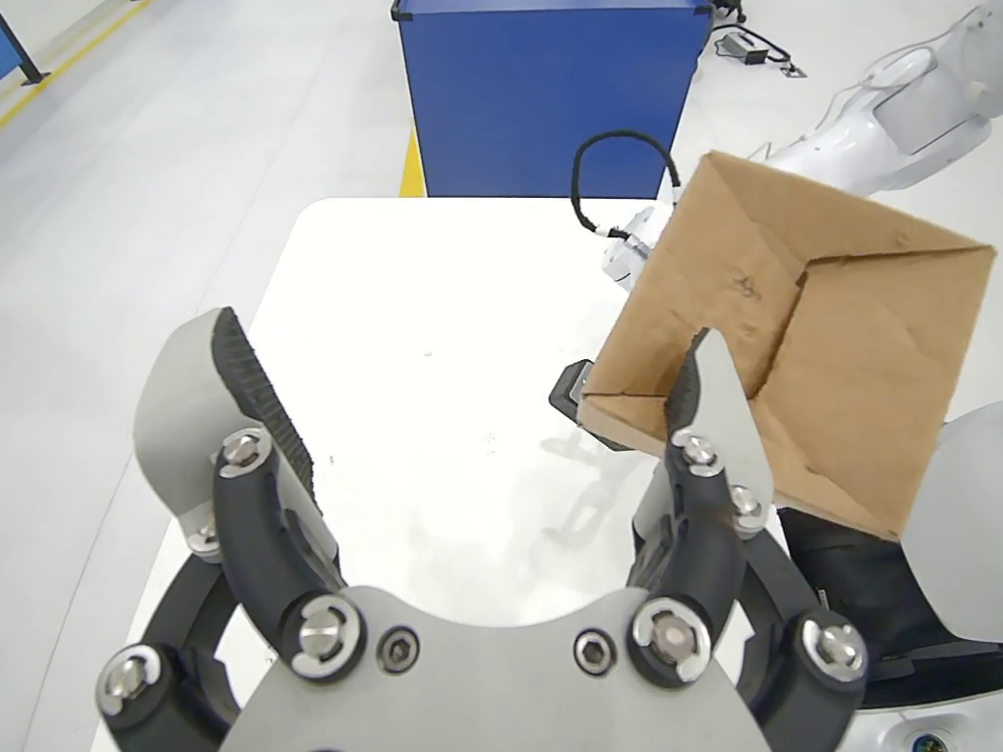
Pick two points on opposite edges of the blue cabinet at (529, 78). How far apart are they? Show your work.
Real span ≈ 61.9 cm
Edge pixels: (406, 78), (691, 78)
Span in pixels = 691 − 406 = 285 px
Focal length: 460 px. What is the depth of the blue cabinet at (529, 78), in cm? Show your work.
Distance = focal length × real span / span in pixels = 460 × 61.9 / 285 = 99.9 cm
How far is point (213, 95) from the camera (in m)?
2.367
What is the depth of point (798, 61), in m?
2.467
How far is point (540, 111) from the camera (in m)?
1.047
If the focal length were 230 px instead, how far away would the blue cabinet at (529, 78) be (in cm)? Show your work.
Distance = focal length × real span / span in pixels = 230 × 61.9 / 285 = 50.0 cm
